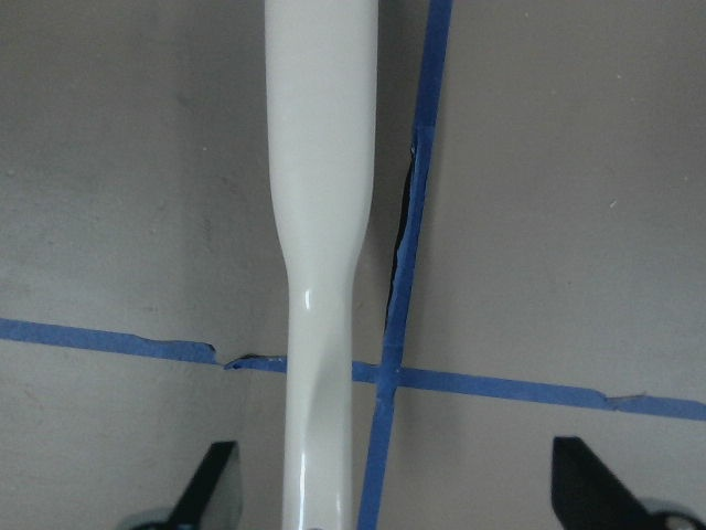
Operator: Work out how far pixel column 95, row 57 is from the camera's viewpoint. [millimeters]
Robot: Roughly 222 millimeters from the viewpoint.
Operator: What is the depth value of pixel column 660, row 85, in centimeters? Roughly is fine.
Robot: Around 23 centimeters.
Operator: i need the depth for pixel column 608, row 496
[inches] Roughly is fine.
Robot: Looks like 4 inches.
